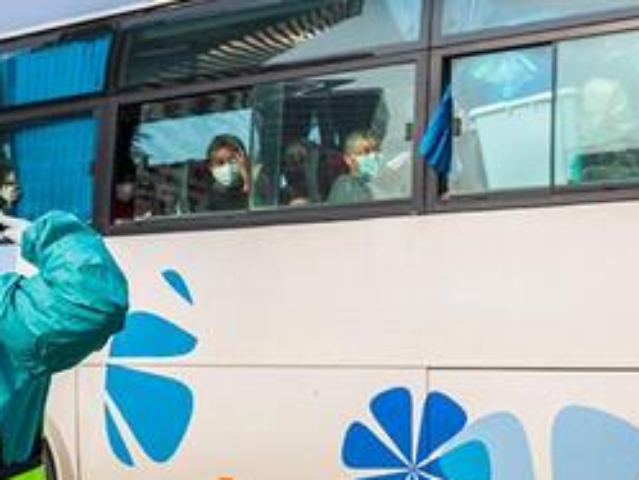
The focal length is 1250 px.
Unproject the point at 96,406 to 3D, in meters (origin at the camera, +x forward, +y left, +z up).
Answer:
(7.17, 1.30, -0.97)

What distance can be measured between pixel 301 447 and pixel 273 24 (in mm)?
2307

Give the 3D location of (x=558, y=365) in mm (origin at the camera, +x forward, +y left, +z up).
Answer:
(5767, -1083, -575)

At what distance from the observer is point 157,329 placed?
22.9 ft

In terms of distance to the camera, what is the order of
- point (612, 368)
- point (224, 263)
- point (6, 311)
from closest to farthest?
point (6, 311) → point (612, 368) → point (224, 263)

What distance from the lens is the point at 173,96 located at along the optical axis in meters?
7.14

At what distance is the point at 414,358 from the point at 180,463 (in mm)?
1556

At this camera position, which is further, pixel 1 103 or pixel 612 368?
pixel 1 103

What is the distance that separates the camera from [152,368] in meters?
6.98

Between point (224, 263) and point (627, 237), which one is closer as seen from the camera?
point (627, 237)

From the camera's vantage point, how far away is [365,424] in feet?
20.5

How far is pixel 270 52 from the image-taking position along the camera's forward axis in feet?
22.5

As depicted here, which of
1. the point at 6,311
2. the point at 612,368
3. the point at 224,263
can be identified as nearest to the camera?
the point at 6,311

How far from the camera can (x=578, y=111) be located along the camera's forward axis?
595 centimetres

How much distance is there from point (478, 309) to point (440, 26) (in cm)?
145

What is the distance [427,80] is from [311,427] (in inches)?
72.7

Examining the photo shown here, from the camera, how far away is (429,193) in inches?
244

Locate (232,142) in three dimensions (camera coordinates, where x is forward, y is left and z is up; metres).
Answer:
(6.90, 0.48, 0.53)

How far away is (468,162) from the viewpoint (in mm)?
6205

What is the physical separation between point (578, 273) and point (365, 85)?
1.55 metres

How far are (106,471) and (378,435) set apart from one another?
71.6 inches

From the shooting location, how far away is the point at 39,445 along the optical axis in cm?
293
